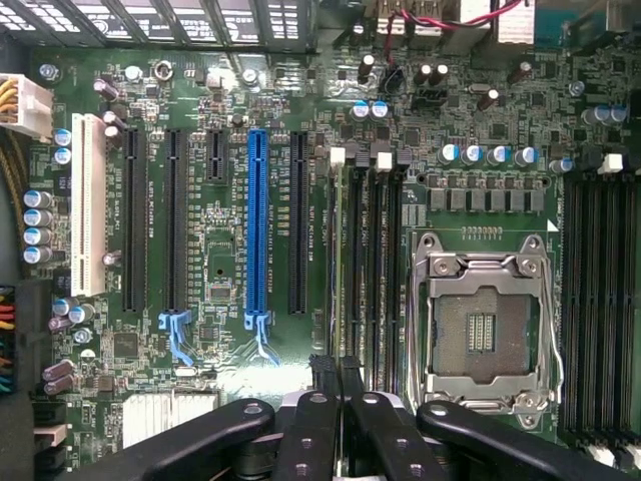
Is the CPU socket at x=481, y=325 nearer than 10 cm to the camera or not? no
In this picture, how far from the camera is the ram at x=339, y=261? 20.1 cm
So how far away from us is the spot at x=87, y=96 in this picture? 19.6 cm
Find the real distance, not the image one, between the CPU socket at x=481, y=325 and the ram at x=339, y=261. 8.1 cm
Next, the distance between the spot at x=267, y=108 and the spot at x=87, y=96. 9.1 cm
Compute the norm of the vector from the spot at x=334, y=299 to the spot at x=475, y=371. 8.3 cm
